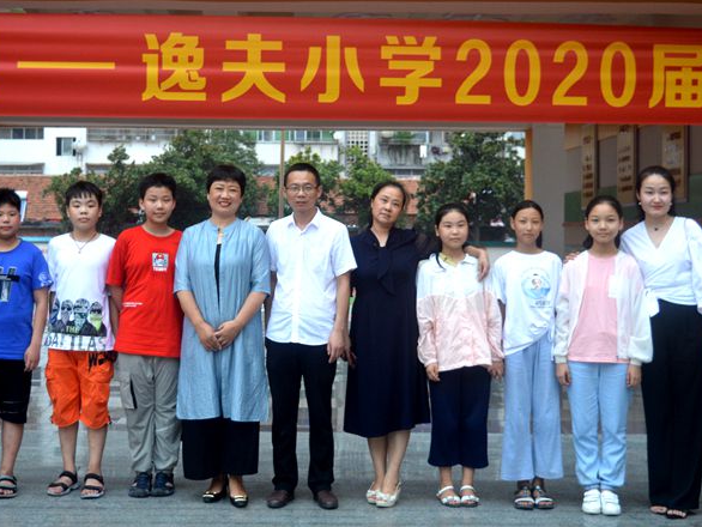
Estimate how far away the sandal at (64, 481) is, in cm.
686.4
